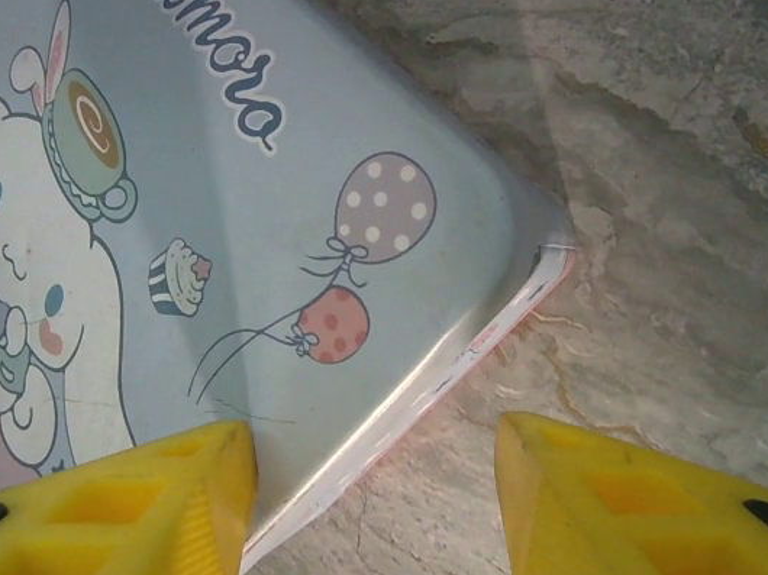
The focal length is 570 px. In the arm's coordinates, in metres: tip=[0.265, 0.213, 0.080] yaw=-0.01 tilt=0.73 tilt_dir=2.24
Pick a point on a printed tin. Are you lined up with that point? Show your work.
Printed tin: at (194, 171)
Going straight down, the gripper lands at: (374, 443)
Error right in the picture ≈ -0.031 m
Error up in the picture ≈ 0.048 m
Picture right, in the arm's axes = (cos(yaw), sin(yaw)) = (cos(-0.01), sin(-0.01)) = (1.000, -0.010)
Picture up, in the arm's axes = (-sin(yaw), cos(yaw)) = (0.010, 1.000)
Move = error right * picture right + error up * picture up = -0.031 * (1.000, -0.010) + 0.048 * (0.010, 1.000) = (-0.031, 0.048) m
Goal = tip + move = (0.265, 0.213) + (-0.031, 0.048) = (0.234, 0.261) m
Distance to move = sqrt((-0.031)^2 + 0.048^2) = 0.057 m
Lined up (within 0.02 m)? 0.057 >= 0.02, so no
